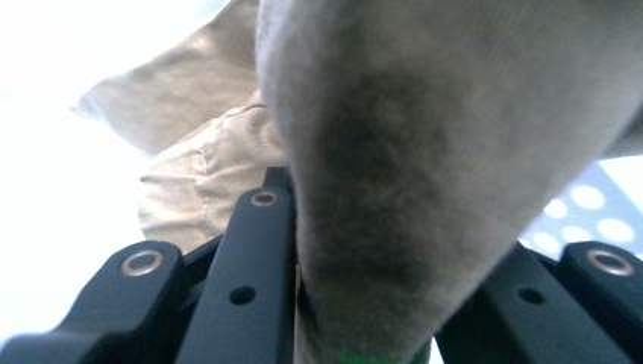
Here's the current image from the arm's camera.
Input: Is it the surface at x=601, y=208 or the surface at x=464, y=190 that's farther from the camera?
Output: the surface at x=601, y=208
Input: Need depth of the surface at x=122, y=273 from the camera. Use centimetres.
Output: 6.1cm
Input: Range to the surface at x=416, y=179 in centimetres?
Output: 5.2cm
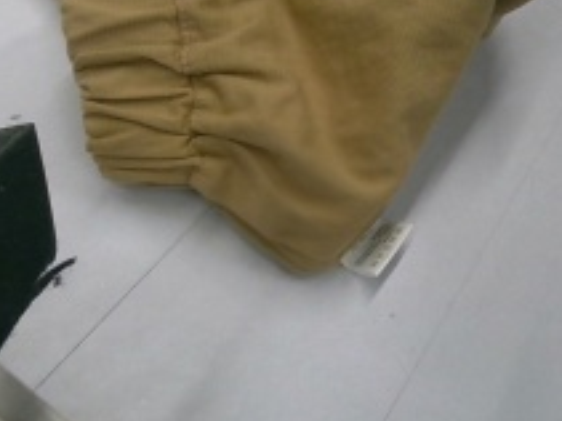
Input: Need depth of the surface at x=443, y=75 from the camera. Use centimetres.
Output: 18.7cm
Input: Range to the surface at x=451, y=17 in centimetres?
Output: 18.0cm
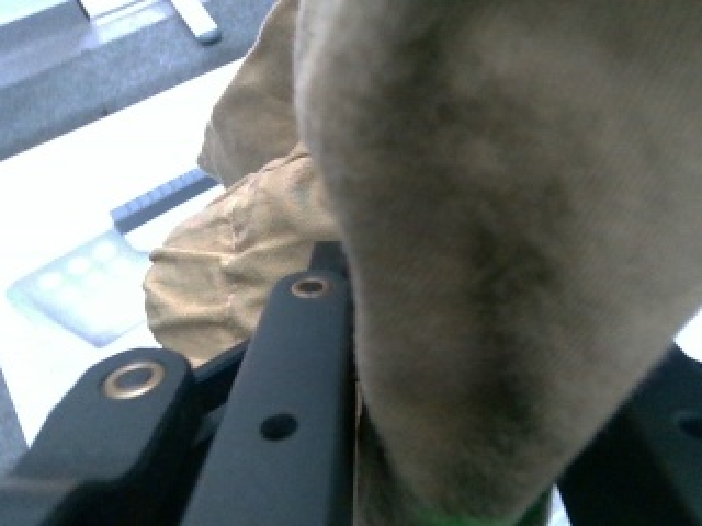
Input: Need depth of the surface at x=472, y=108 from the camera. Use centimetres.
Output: 4.7cm
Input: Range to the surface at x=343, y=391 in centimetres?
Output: 6.2cm
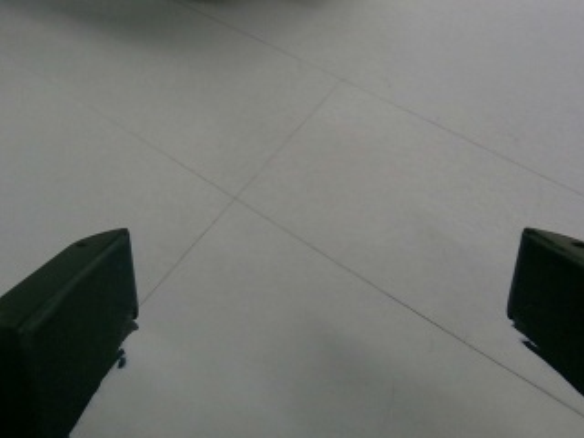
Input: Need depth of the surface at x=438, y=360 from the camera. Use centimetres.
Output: 15.0cm
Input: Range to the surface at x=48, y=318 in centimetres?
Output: 6.0cm
